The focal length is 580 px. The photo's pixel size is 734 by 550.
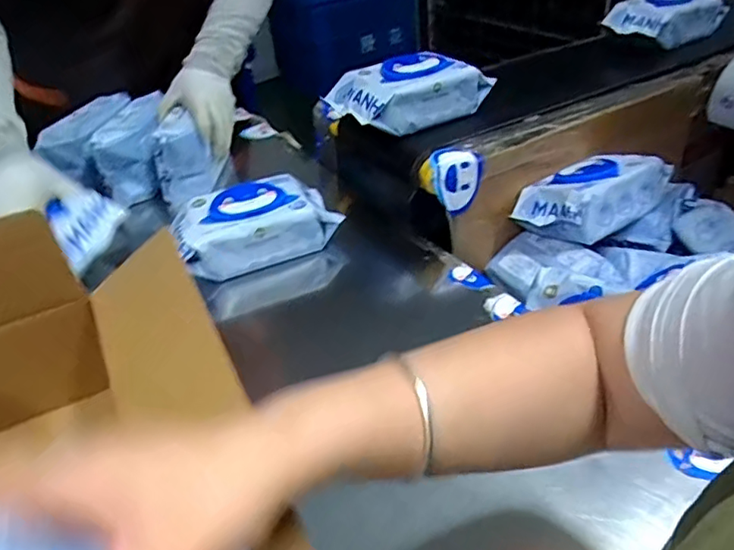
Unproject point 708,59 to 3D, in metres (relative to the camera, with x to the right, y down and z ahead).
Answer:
(0.668, -0.422, 1.127)

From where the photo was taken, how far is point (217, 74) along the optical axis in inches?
39.44

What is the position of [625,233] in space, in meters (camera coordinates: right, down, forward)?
(0.381, -0.061, 0.850)

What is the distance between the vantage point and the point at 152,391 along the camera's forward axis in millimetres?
403

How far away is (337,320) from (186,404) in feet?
2.145

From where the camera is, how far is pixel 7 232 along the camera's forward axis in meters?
0.444

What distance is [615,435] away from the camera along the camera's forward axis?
0.337m

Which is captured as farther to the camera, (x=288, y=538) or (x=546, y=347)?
(x=546, y=347)

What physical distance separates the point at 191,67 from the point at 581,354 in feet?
2.916

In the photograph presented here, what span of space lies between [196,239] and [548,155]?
53.5 cm

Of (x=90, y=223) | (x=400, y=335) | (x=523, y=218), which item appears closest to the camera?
(x=90, y=223)

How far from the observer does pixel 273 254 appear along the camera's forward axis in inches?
29.88

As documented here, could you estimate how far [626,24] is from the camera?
1.394 m

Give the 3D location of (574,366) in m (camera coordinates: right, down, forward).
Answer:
(0.113, 0.050, 0.314)

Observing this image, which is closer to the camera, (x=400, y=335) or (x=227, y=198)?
(x=227, y=198)

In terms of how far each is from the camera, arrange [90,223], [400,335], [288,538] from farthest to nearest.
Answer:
[400,335], [90,223], [288,538]

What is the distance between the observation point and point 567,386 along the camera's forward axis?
31.1cm

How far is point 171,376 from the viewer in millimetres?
399

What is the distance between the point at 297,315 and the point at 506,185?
446mm

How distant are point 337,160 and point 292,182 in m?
0.212

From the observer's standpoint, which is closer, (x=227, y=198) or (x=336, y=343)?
(x=227, y=198)

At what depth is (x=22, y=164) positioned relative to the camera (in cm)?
73.3

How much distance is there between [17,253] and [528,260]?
2.050ft
